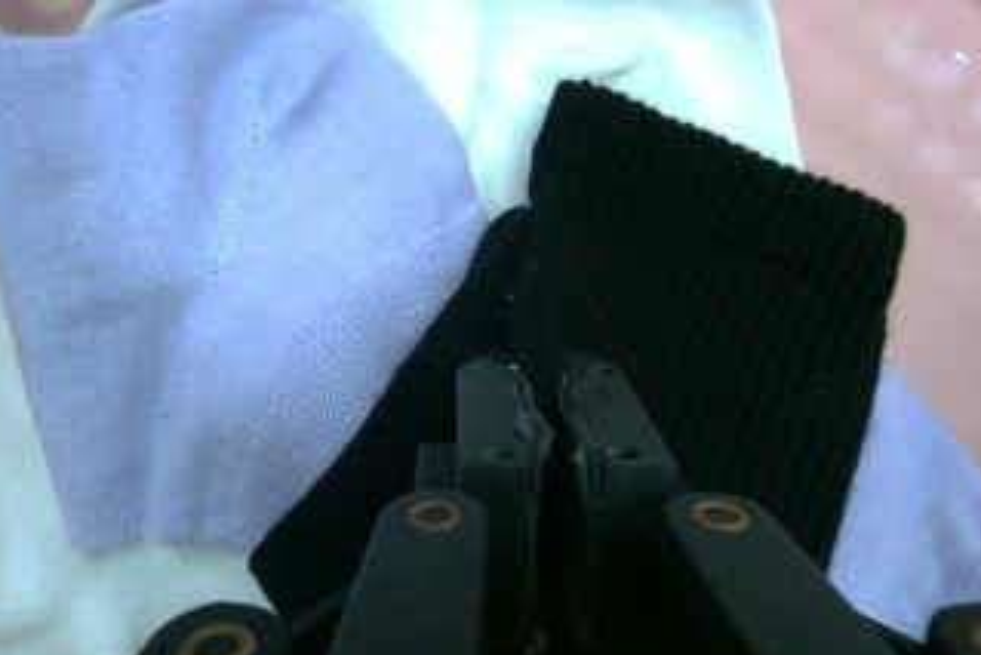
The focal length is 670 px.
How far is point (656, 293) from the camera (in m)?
0.105
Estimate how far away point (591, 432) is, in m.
0.082
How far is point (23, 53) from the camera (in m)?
0.098
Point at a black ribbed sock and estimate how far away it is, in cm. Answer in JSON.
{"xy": [708, 269], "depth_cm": 10.6}
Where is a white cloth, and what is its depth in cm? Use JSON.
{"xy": [687, 53], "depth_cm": 13.4}
